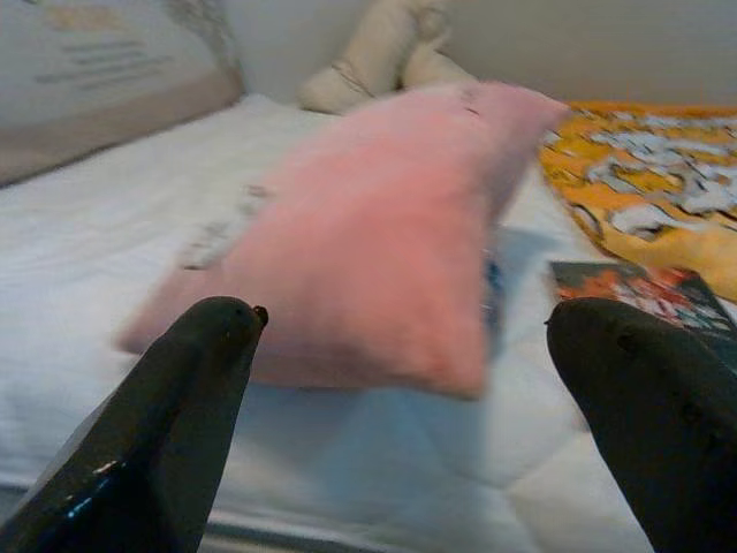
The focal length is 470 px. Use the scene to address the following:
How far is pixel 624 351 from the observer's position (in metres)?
0.077

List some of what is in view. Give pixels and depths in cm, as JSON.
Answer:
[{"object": "pink pillow", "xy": [369, 243], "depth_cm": 24.3}]

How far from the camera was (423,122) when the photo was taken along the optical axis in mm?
338

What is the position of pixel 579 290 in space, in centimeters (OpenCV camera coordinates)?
(19.3, 1.4, 42.3)

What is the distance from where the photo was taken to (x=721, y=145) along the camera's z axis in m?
0.908

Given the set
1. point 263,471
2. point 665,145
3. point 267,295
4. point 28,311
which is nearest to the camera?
point 267,295

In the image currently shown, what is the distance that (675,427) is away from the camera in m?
0.066

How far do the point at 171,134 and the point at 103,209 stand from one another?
383 millimetres

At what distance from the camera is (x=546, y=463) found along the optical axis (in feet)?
0.986

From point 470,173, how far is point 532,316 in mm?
165

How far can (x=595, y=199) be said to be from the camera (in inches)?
24.71

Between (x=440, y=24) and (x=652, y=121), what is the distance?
1.825 ft

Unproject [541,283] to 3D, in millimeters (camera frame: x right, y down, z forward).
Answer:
(168, 8, 451)

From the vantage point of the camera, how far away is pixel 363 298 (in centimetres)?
22.8

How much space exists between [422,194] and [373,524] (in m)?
0.209

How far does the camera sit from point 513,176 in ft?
1.221

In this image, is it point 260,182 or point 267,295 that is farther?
point 260,182

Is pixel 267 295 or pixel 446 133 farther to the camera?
pixel 446 133
